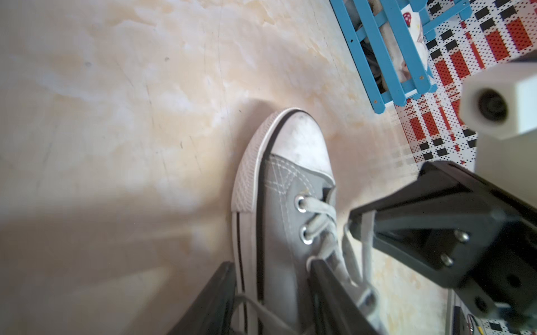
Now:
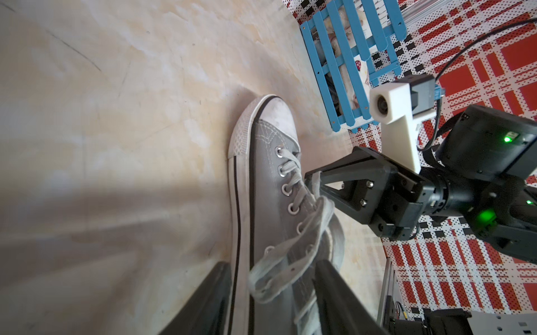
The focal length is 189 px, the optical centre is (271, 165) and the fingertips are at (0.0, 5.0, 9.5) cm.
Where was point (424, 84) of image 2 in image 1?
out of view
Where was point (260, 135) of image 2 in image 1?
[271, 181]
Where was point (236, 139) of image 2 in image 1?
[239, 186]
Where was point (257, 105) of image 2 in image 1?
[268, 131]
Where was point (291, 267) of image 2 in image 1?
out of view
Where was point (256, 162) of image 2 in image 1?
[266, 227]
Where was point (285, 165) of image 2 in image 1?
[312, 225]
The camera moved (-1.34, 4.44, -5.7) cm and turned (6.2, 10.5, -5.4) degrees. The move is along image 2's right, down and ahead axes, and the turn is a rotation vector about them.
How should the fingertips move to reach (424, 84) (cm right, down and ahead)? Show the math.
In image 1: out of view, so can't triangulate
Estimated depth ≈ 16.7 cm
Right of the camera ≈ 13.6 cm
Down from the camera ≈ -6.7 cm
From the fingertips = (right, down, depth) − fingertips = (13.6, -6.7, 16.7) − (0.0, 5.0, 9.5) = (13.6, -11.7, 7.2) cm
Between the fingers? no
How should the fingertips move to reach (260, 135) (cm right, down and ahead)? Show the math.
In image 1: (271, 181)
Lens distortion: small
Without the rotation = (271, 181) rotated by (-6.2, -10.5, 5.4) degrees = (233, 201)
Disparity in y = 201 − 135 = 66 px
Pixels from centre = 201 − 165 = 36 px
Depth = (focal length × move down − pixels from centre × move ahead) ÷ disparity = (189 × 4.44 − 36 × (-5.7)) ÷ 66 = (839.16 − (-205.2)) ÷ 66 = 1044.36 ÷ 66 = 15.8 cm
Right of the camera = (x − centre x) × depth ÷ focal length = (260 − 271) × 15.8 ÷ 189 = -0.9 cm
Down from the camera = (y − centre y) × depth ÷ focal length = (135 − 165) × 15.8 ÷ 189 = -2.5 cm
From the fingertips = (right, down, depth) − fingertips = (-0.9, -2.5, 15.8) − (0.0, 5.0, 9.5) = (-0.9, -7.5, 6.3) cm
Between the fingers? no
